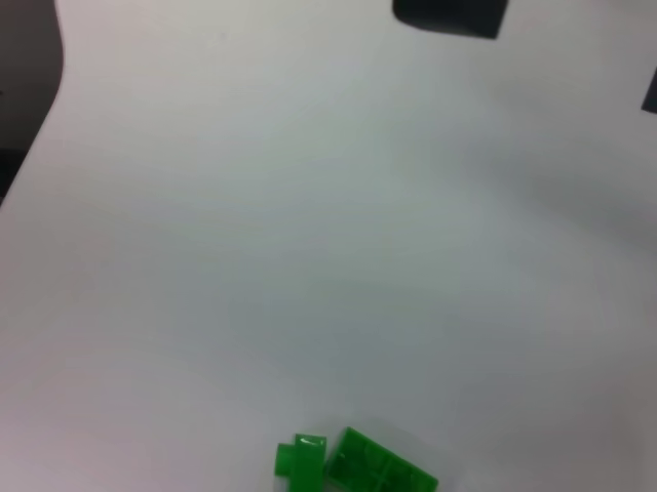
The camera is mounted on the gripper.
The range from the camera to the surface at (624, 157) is 10 inches.
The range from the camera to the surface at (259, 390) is 8 inches.
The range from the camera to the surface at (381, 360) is 8 inches.
